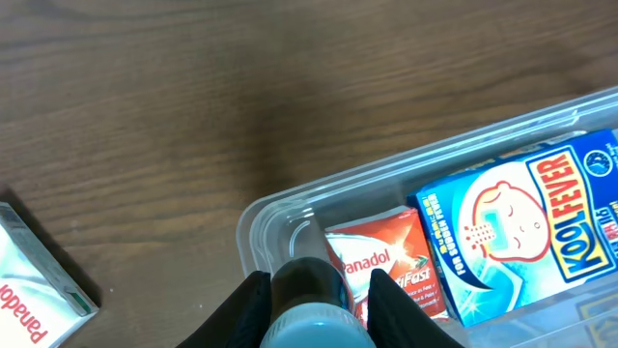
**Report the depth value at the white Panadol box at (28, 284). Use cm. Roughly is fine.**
22 cm

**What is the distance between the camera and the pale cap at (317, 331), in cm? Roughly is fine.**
7 cm

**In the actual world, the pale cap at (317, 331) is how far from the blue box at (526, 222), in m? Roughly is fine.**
0.23 m

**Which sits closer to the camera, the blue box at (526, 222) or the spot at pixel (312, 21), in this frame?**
the blue box at (526, 222)

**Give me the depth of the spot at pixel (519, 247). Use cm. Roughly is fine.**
23 cm

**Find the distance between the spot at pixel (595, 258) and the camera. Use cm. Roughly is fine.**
23 cm

